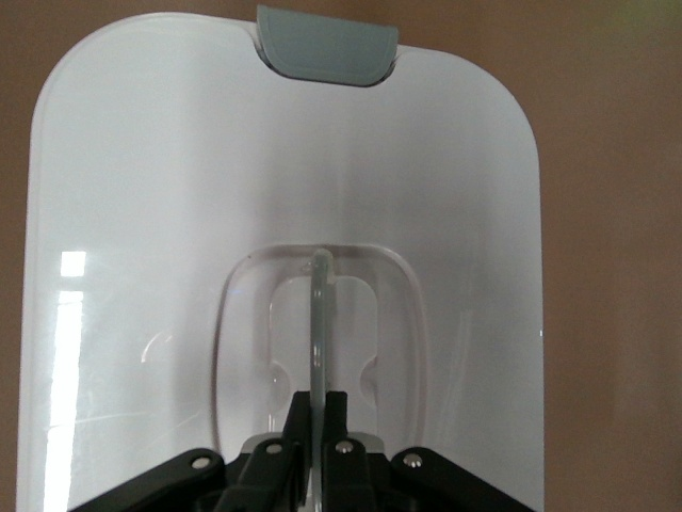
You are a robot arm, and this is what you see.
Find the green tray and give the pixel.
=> This photo doesn't show any green tray.
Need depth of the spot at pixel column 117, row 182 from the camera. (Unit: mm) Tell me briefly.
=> 176mm from the camera.
